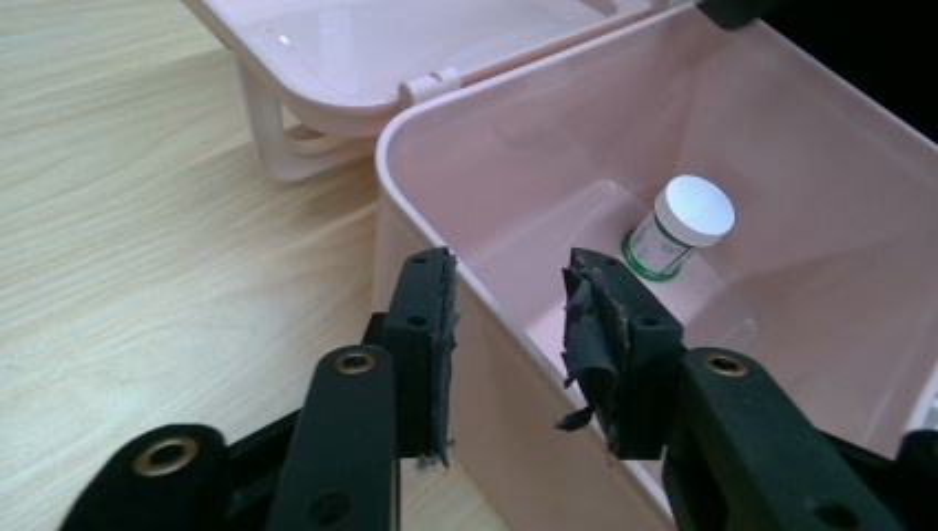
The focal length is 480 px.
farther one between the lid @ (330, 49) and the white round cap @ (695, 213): the white round cap
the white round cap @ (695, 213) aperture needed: 4 cm
